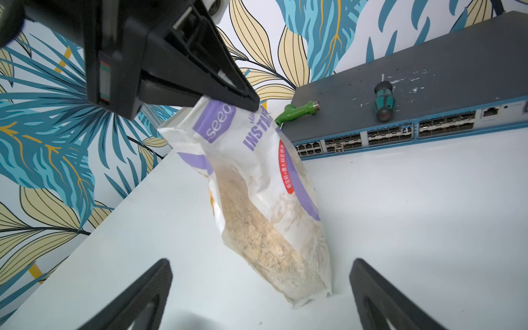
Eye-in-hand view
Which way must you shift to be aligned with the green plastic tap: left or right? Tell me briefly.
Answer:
Confirmed: right.
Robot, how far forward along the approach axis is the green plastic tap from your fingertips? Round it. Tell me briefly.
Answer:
36 cm along the approach axis.
